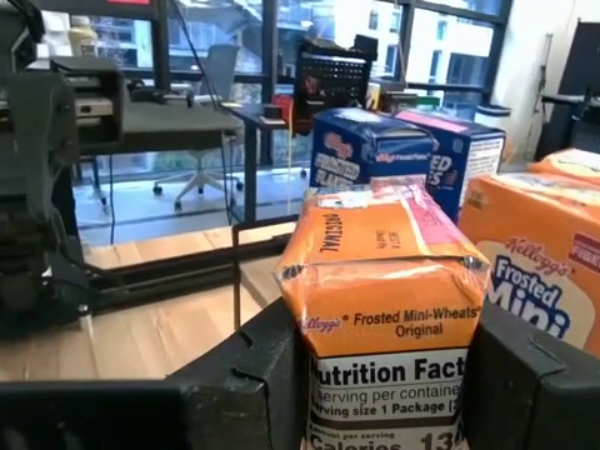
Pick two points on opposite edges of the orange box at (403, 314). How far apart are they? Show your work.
Actual size: about 3.5 cm
Endpoints: (293, 314), (480, 314)
Size in the image = 480 - 293 = 187 px
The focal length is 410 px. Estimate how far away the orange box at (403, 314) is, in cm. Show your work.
Depth = focal length * actual size / size in the image = 410 * 3.5 / 187 = 7.7 cm
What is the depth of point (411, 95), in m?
2.976
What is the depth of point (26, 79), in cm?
20.7
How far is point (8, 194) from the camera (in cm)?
37.7
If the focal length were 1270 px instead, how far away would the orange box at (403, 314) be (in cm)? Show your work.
Depth = focal length * actual size / size in the image = 1270 * 3.5 / 187 = 23.8 cm
